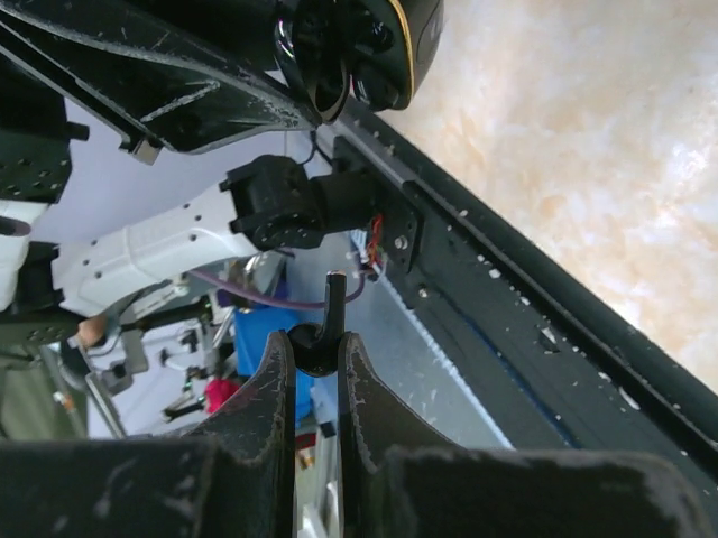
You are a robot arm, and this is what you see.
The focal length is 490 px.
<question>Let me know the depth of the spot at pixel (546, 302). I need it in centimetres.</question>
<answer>About 33.8 centimetres from the camera.</answer>
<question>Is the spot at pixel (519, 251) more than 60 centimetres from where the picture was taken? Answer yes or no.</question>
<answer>No</answer>
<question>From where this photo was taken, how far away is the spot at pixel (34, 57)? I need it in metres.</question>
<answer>Its depth is about 0.168 metres.</answer>
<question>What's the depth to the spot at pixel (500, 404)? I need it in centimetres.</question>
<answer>39.0 centimetres, roughly.</answer>
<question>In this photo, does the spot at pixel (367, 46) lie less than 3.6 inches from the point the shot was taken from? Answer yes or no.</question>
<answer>No</answer>
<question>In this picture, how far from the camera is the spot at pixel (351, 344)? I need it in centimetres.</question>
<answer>Close to 12.6 centimetres.</answer>
